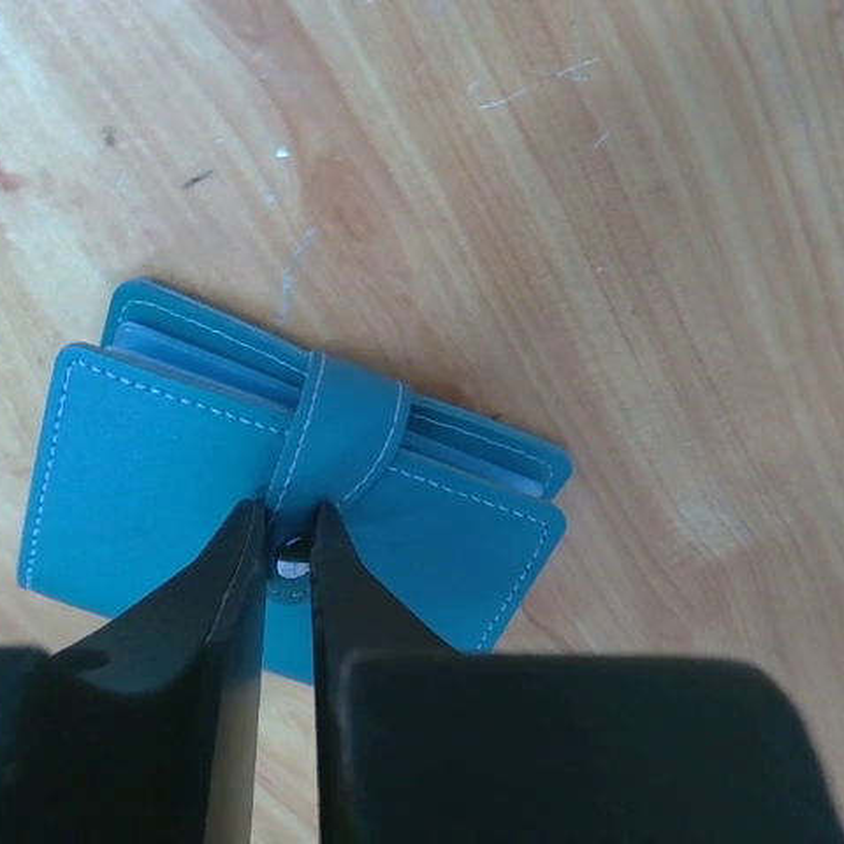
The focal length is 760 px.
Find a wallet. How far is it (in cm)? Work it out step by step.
Location: (208, 417)
Edges: (44, 415), (515, 607)
Span in the image = √((515 - 44)² + (607 - 415)²) = 509 px
Physical span ≈ 10.5 cm
Depth = focal length · physical span / span in the image = 760 · 10.5 / 509 = 15.7 cm
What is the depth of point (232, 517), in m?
0.133
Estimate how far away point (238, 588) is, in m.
0.099
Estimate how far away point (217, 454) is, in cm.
15.2
